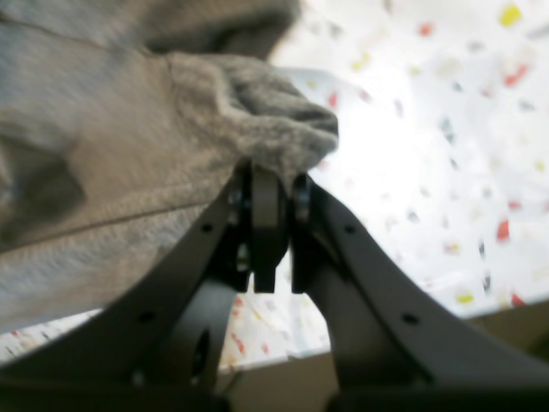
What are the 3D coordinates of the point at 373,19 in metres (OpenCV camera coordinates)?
(0.055, -0.103, 0.173)

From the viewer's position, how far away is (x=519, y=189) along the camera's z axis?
0.199 metres

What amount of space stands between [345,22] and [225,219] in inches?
5.82

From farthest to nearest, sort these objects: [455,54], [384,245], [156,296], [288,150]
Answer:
[384,245] → [455,54] → [288,150] → [156,296]

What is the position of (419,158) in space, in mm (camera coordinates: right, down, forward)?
(94, -31, 203)

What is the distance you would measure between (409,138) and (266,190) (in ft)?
0.462

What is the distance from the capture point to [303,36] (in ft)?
0.600

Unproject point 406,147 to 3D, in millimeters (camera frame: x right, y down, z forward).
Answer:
(85, -38, 201)

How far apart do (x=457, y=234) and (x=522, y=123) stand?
8.1cm

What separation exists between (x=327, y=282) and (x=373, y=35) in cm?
15.5

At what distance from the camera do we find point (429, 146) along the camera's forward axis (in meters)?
0.198

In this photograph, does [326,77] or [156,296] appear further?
[326,77]

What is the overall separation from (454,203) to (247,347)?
0.762 feet

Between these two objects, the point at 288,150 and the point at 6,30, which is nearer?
the point at 288,150

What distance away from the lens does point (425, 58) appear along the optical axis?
0.177 m

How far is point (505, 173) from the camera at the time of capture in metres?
0.197

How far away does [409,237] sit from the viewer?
0.230 m

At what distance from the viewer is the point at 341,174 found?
0.218m

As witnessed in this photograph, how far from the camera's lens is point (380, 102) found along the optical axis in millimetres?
192

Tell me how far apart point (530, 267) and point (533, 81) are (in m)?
0.130

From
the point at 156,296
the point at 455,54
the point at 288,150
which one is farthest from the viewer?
the point at 455,54

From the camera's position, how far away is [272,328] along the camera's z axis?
299 mm
